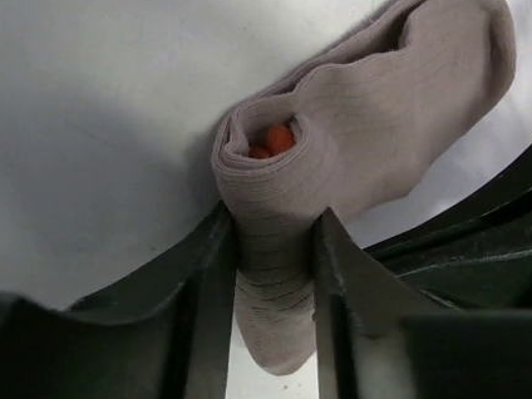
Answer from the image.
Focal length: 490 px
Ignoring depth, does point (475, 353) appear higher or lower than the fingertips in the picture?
lower
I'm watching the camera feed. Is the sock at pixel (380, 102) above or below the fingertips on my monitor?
above
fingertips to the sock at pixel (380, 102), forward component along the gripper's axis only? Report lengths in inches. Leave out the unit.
1.6
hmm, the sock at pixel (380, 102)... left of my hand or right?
right
